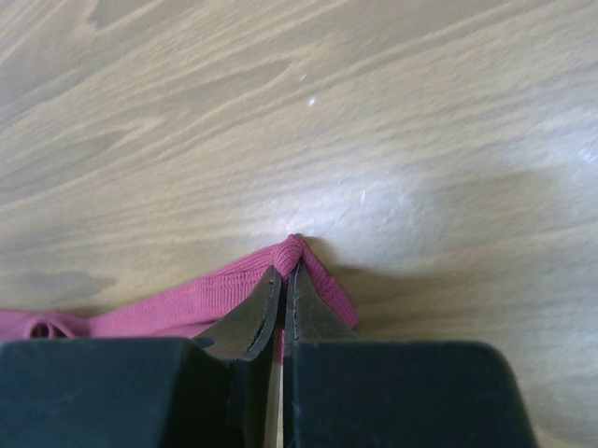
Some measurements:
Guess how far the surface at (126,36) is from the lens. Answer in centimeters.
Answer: 19.6 cm
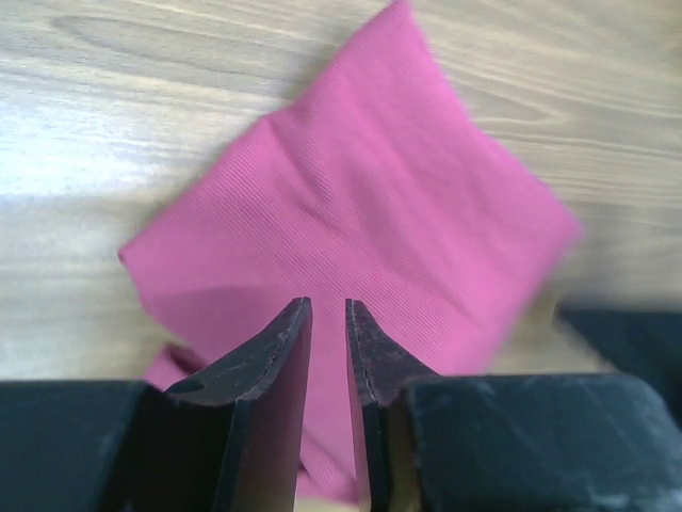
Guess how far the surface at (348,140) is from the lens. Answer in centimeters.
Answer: 18.5 cm
